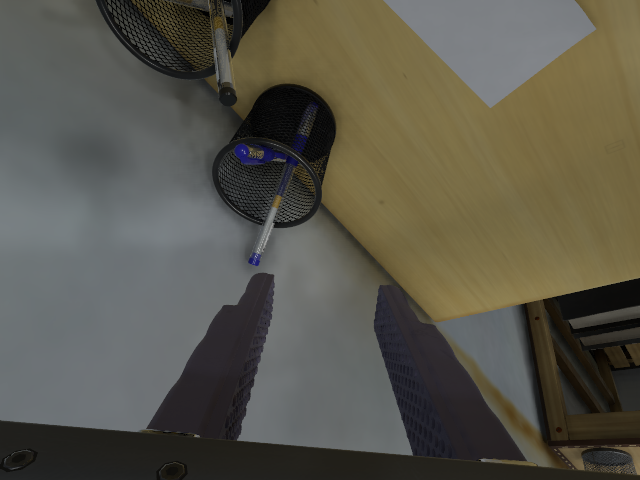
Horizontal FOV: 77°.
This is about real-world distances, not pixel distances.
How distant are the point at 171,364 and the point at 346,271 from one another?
237 millimetres

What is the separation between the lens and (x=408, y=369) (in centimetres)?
13.5

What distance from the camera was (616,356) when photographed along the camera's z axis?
5.111 ft

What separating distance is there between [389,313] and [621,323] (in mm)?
1029

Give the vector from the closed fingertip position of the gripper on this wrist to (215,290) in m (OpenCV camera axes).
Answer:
(-0.083, 0.007, 0.103)

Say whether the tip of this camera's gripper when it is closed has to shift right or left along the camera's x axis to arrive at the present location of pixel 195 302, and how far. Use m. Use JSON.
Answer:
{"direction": "left", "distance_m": 0.093}

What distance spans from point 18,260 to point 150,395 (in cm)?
10.7

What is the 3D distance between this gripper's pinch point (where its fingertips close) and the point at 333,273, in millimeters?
231

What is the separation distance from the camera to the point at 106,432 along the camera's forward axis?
0.233 ft

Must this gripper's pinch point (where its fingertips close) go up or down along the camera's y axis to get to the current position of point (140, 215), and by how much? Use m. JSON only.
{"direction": "up", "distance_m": 0.049}

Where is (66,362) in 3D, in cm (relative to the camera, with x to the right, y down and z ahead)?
(-13.7, 6.6, 21.7)

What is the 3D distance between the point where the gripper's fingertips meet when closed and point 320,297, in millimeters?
201

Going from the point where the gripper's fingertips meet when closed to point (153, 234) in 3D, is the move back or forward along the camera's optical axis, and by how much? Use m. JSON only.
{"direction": "forward", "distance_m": 0.077}

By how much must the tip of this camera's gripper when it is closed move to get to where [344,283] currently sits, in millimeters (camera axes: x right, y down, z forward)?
(25, 17, 241)

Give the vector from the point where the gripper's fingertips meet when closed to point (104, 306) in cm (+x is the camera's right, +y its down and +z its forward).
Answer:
(-13.2, 0.9, 3.6)

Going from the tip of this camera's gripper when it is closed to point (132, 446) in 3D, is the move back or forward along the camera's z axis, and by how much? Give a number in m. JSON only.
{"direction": "back", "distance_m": 0.137}

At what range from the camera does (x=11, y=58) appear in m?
0.248

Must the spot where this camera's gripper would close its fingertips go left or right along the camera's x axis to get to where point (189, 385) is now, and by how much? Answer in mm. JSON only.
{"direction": "left", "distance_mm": 36}

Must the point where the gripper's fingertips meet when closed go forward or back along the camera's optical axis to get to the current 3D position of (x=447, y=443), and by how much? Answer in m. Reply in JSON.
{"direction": "back", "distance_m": 0.110}

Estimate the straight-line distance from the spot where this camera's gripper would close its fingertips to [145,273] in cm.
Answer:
13.6
